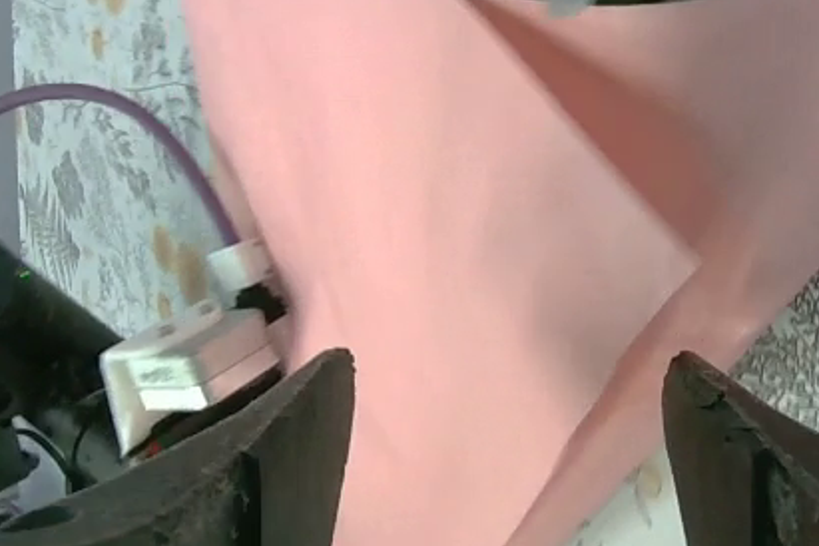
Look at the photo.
Query: Tell the distance of the fingers tips to the salmon-pink matte paper sheet at pixel 513,204.
A: 89 millimetres
B: 41 millimetres
Result: B: 41 millimetres
